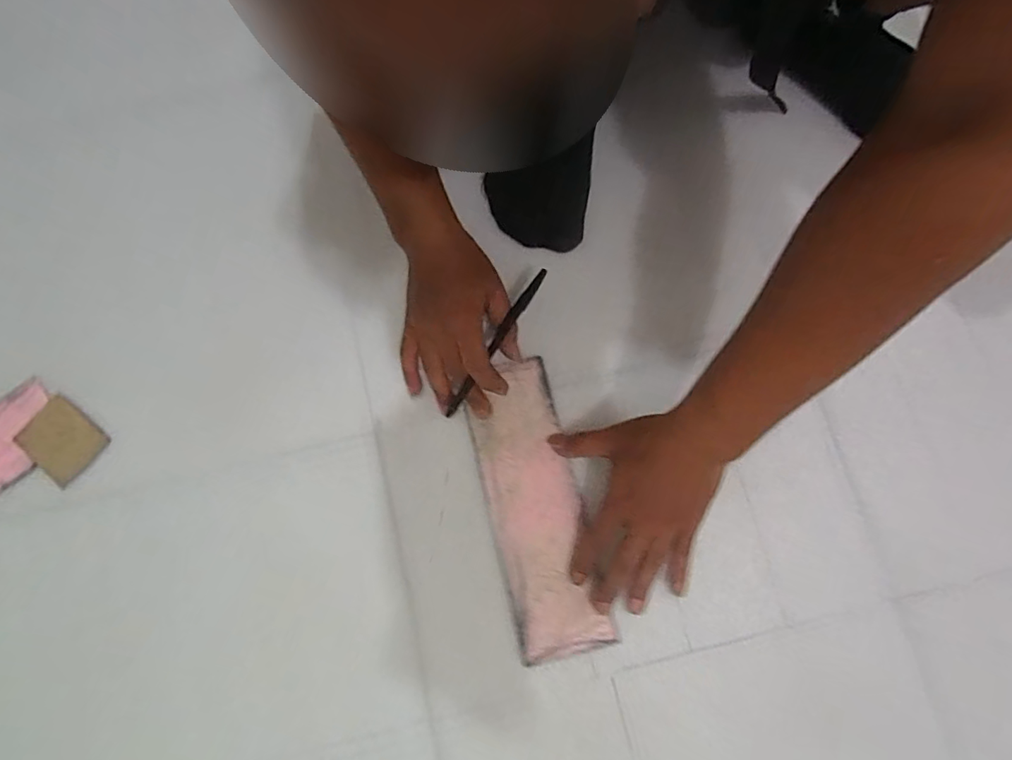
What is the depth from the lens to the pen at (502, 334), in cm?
44.6
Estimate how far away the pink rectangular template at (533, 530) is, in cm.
45.5
